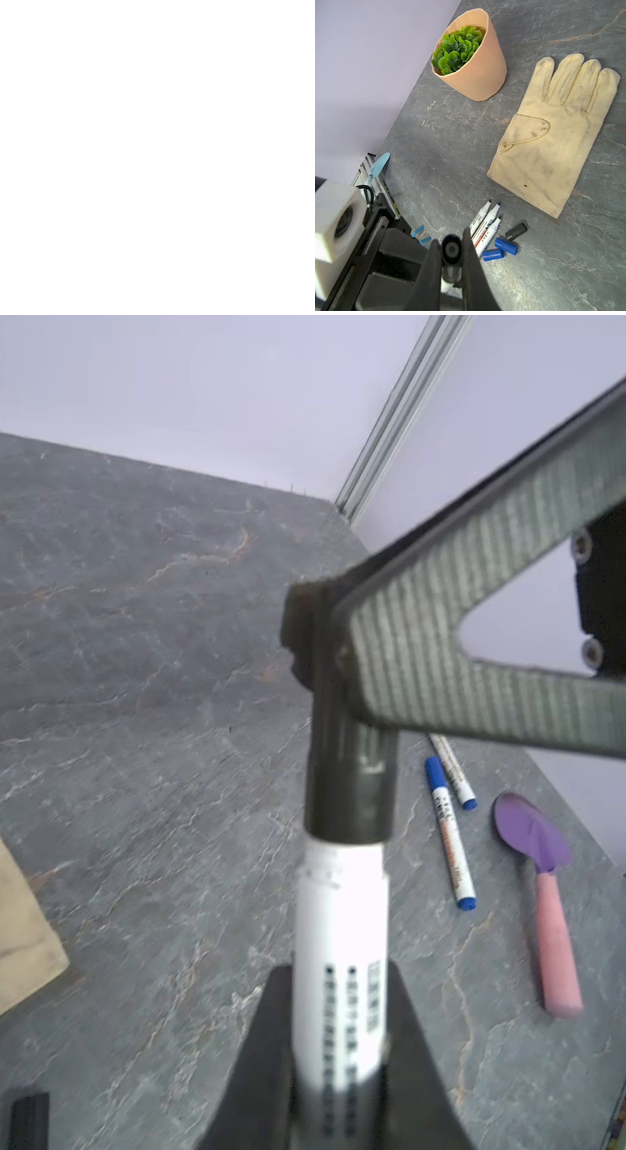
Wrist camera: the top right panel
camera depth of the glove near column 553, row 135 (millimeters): 290
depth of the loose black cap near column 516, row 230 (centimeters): 27.5
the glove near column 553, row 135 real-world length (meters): 0.234
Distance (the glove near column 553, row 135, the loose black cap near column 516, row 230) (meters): 0.158
